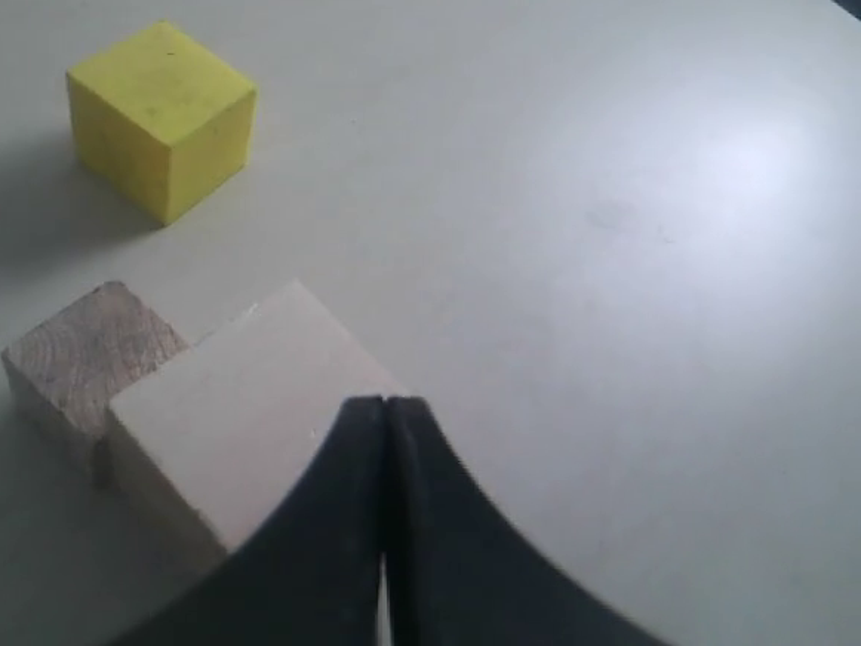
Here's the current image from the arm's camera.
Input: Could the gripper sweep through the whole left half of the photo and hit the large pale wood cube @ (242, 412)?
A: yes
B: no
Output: A
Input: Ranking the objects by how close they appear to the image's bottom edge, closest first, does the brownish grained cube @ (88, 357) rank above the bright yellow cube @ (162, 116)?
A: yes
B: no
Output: A
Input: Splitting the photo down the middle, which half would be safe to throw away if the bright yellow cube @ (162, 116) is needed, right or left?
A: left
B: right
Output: B
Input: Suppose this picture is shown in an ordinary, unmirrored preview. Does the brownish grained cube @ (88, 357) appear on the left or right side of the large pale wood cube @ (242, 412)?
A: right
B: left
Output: B
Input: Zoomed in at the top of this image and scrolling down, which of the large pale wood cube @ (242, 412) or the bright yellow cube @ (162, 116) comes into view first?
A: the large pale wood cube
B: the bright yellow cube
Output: B
